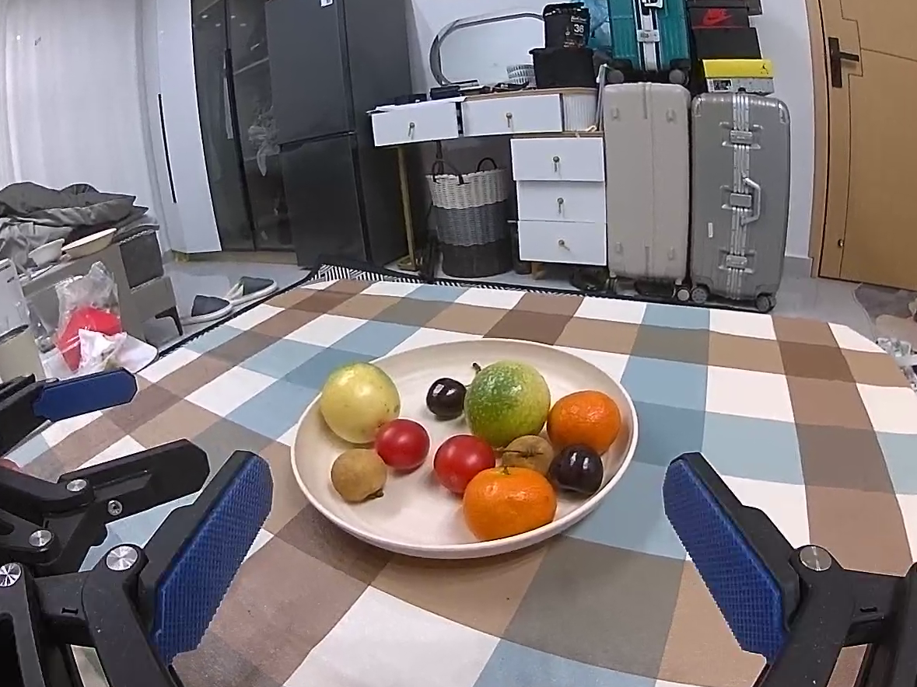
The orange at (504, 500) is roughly 4.0 cm across.
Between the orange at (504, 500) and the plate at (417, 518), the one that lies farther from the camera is the plate.
